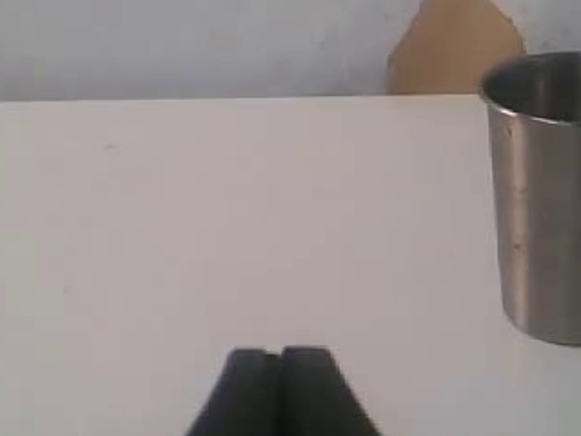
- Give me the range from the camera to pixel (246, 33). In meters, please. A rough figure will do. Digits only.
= 0.75
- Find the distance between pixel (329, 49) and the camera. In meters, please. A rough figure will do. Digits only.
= 0.75
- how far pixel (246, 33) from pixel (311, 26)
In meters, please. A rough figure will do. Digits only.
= 0.06
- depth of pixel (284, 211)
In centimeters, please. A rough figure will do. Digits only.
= 57
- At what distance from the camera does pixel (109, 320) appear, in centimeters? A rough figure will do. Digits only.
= 48
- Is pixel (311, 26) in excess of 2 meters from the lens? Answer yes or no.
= no
